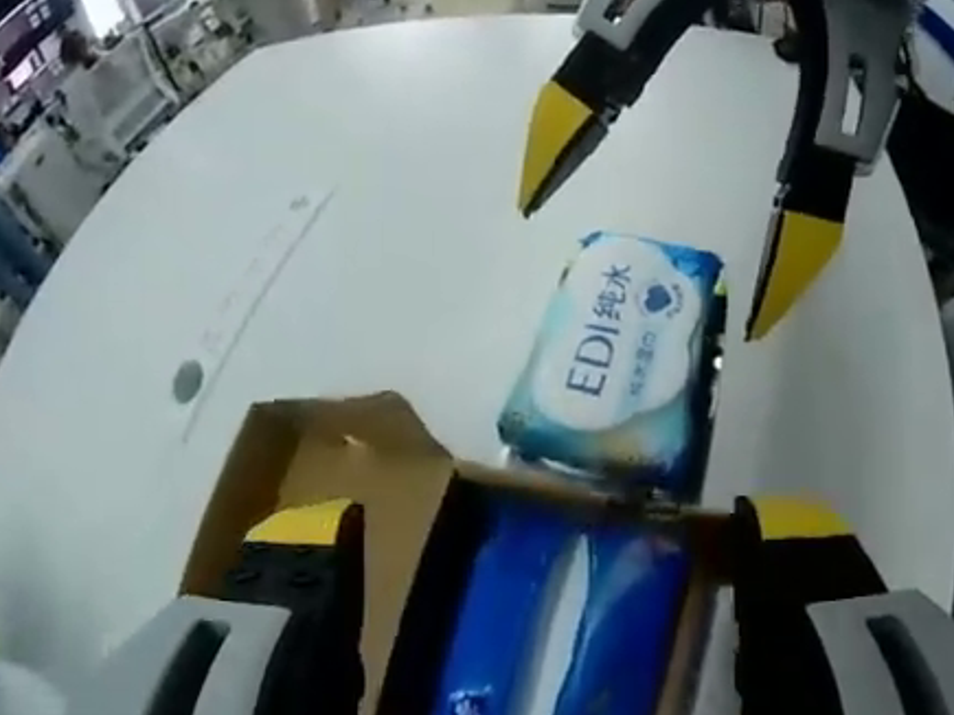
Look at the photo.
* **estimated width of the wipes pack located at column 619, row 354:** 8.8 centimeters
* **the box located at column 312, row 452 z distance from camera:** 24.9 centimeters
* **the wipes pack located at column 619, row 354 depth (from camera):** 22.2 centimeters
